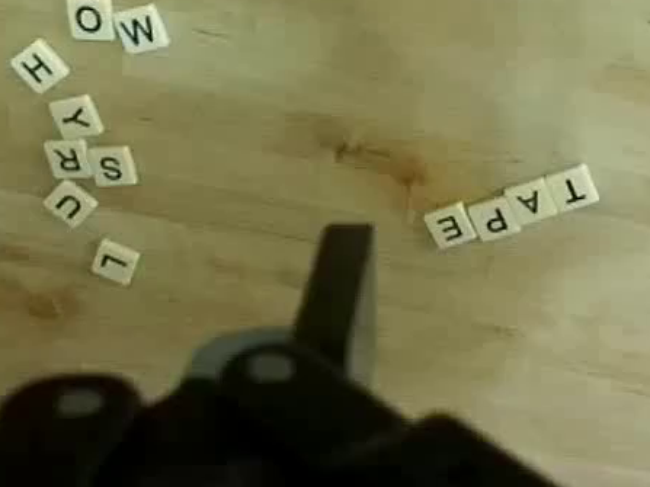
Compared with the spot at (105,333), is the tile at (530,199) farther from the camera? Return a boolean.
False
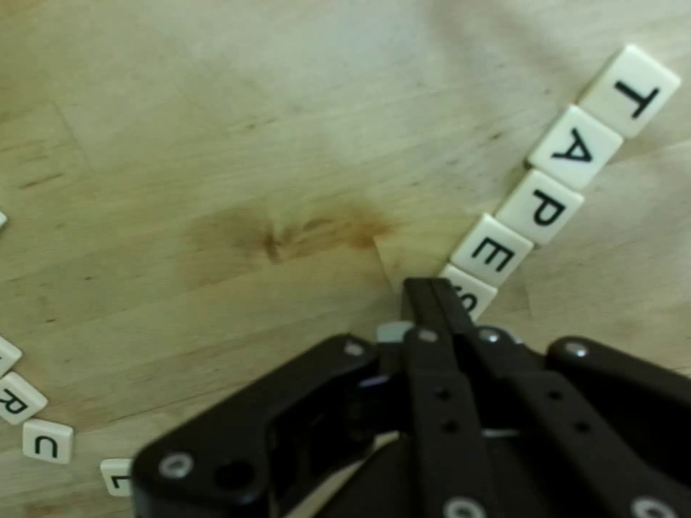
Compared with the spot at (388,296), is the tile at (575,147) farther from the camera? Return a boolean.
False
